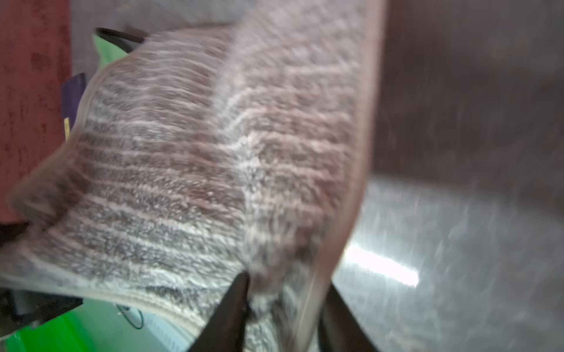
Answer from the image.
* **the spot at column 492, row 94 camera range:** 13.6cm
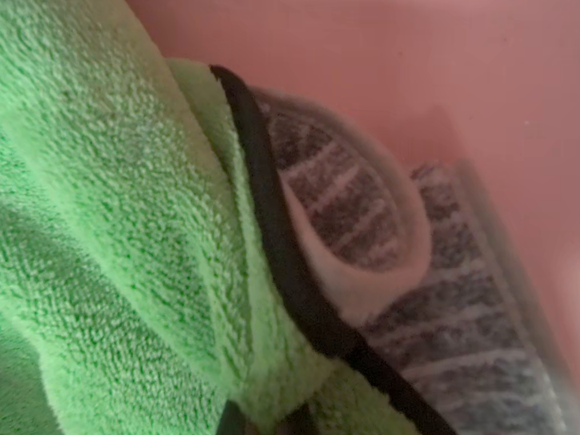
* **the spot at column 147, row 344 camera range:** 10.8cm
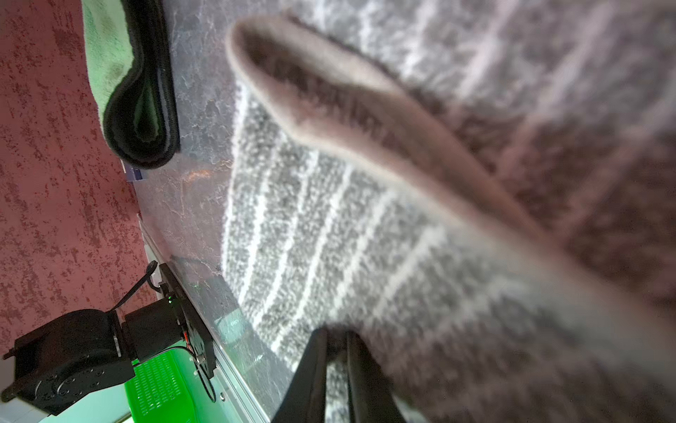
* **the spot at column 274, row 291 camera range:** 10.7cm
